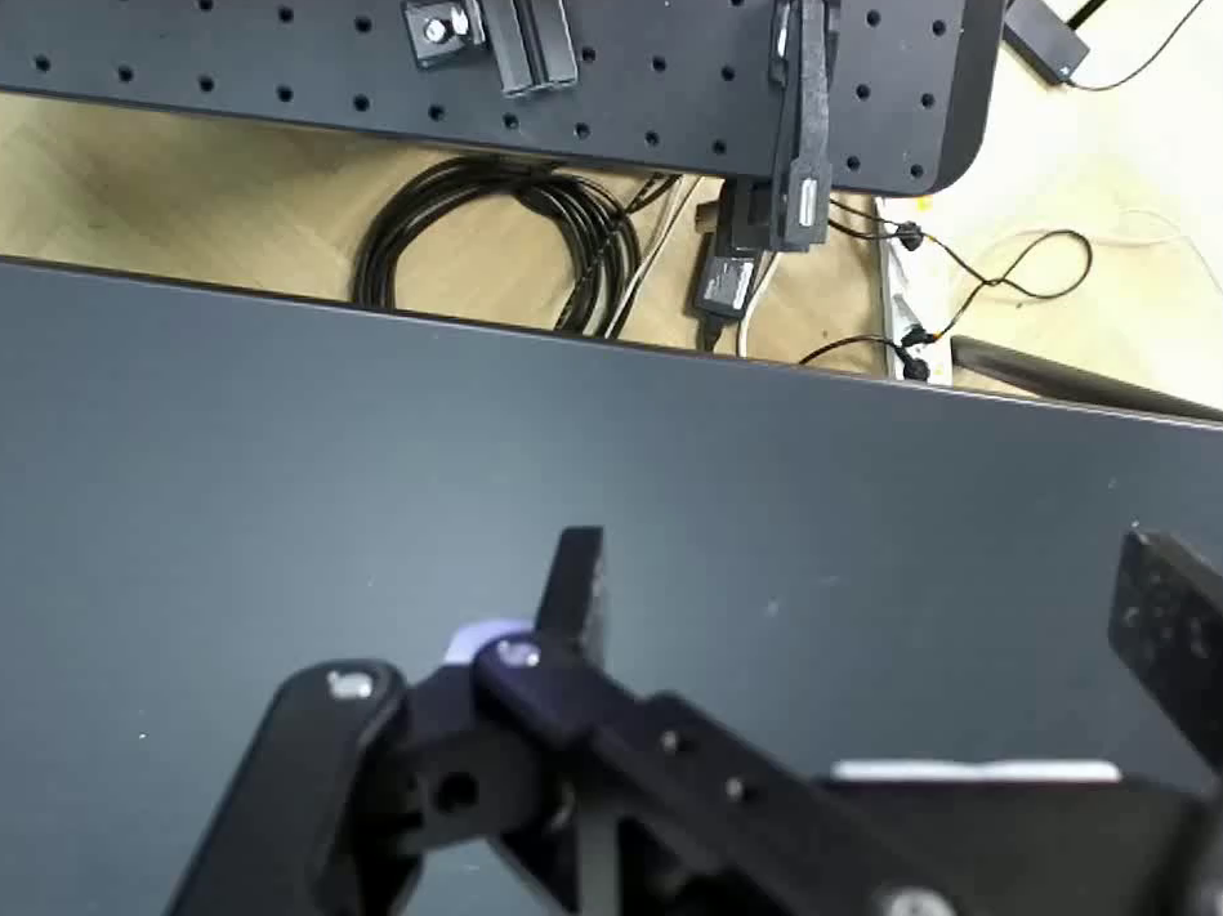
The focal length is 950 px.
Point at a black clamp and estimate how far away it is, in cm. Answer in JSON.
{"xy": [522, 41], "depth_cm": 38.0}
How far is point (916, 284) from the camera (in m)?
1.247
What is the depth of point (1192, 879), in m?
0.073
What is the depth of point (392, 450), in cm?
42.8
